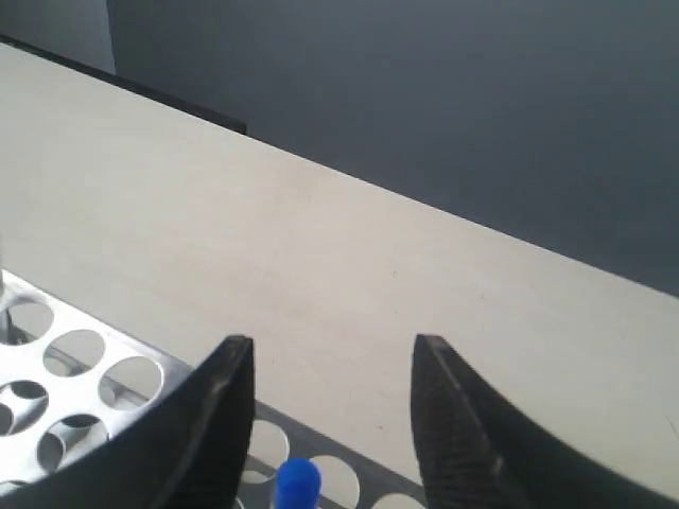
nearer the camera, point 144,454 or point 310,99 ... point 144,454
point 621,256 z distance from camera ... 69.2 centimeters
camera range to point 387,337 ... 32.8 centimeters
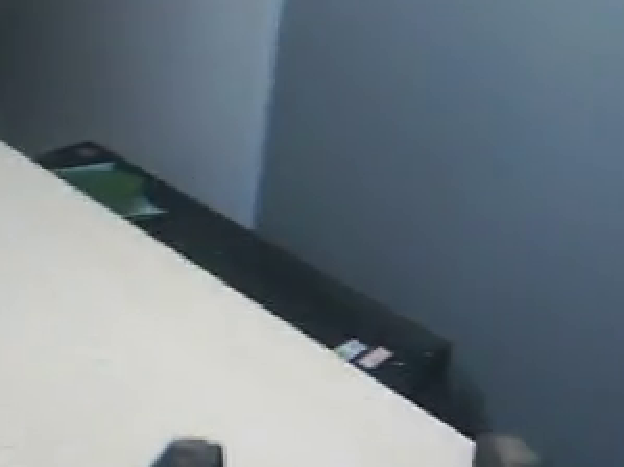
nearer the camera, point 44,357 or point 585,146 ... point 44,357
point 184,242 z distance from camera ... 108.9 centimeters
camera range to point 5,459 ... 51.6 centimeters
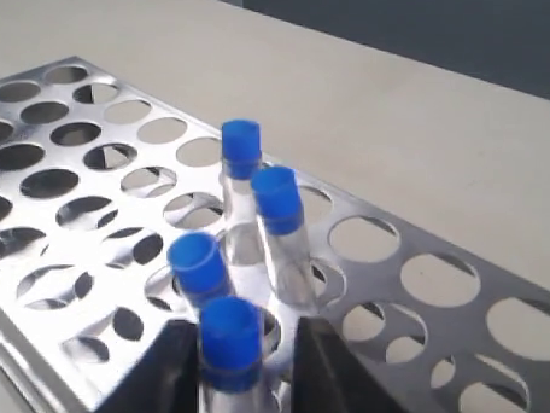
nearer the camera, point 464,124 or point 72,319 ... point 72,319
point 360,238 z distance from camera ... 31.0 centimeters
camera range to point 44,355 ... 14.8 centimeters
